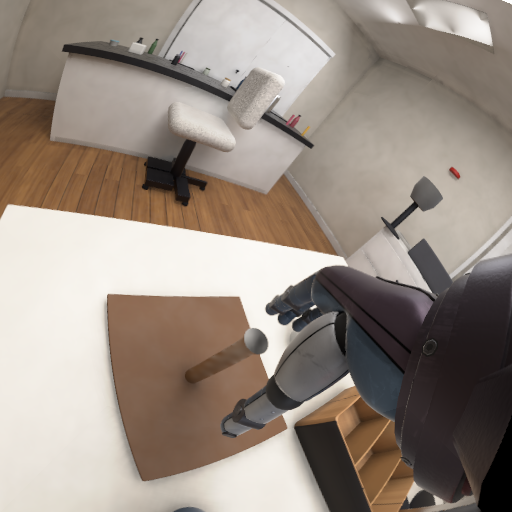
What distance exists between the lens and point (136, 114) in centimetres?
138.3

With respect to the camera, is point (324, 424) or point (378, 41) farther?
point (378, 41)

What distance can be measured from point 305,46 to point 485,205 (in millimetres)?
2901

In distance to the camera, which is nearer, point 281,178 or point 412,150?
point 412,150

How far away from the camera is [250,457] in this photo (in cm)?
21.6

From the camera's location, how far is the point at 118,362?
0.20 metres

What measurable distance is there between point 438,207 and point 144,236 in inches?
107.77

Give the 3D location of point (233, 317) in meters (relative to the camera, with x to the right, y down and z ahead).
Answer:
(-0.036, 0.099, 0.346)

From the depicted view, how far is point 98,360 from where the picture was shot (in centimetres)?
19.9

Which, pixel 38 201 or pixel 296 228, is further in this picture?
pixel 296 228

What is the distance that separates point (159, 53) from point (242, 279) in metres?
2.87

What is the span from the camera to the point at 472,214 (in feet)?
4.97

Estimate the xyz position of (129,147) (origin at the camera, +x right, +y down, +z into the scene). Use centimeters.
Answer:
(-113.6, -97.5, 159.6)

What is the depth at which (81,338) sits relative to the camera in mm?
200

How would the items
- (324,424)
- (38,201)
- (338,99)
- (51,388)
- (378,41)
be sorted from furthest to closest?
(338,99), (378,41), (38,201), (324,424), (51,388)

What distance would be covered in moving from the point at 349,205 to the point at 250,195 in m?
1.39

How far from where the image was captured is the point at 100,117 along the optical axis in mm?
1249

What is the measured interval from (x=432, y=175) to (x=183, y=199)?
2683 mm

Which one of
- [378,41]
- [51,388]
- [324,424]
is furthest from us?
[378,41]

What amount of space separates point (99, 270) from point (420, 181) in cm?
206.9

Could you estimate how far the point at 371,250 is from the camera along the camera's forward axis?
5.793 feet

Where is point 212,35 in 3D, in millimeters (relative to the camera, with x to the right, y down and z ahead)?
(-497, -2519, 1592)

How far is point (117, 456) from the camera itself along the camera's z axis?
137mm
